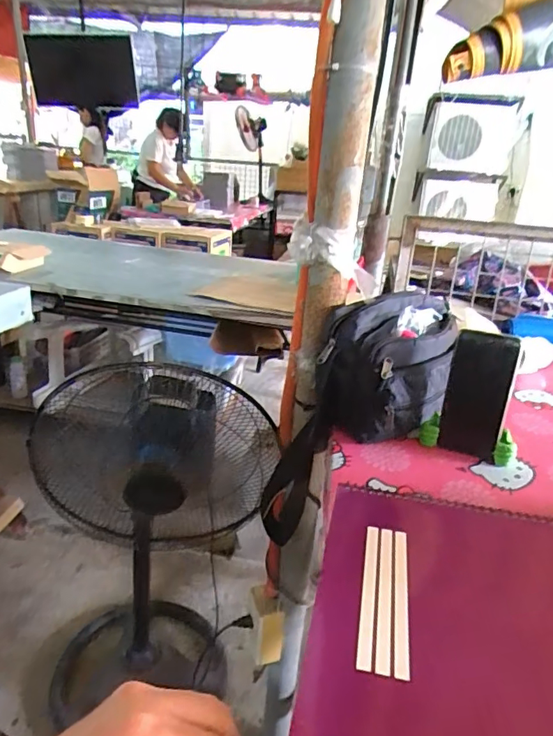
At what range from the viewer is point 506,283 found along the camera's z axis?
1455 mm

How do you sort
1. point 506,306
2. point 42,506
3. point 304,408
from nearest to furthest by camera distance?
point 304,408
point 506,306
point 42,506

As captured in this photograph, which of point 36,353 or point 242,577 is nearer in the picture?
point 242,577

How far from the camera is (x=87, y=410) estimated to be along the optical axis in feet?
6.81

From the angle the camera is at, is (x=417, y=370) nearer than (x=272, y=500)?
Yes

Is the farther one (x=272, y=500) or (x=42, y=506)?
(x=42, y=506)

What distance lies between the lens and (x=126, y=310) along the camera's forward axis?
178.3 cm

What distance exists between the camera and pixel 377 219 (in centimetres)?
121.3

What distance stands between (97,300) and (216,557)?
3.140 feet

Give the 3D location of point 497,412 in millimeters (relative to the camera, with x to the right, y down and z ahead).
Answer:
(279, 57, 635)

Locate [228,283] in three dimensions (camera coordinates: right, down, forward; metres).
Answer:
(-0.189, -0.336, 2.000)

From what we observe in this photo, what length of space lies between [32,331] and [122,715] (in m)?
2.08

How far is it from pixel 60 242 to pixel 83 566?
1.45m

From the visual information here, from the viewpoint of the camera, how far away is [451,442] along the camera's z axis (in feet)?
2.19

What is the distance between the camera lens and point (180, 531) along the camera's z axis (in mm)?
992

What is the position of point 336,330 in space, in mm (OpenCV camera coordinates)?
(77, -48, 646)

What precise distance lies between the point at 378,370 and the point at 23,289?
98.0 cm

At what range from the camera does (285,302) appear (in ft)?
6.00

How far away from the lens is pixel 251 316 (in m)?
1.63

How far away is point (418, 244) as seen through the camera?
129.9 cm

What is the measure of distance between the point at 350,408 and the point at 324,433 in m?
0.07

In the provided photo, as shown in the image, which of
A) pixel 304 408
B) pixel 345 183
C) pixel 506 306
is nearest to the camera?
pixel 345 183

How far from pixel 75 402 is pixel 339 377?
5.571 feet
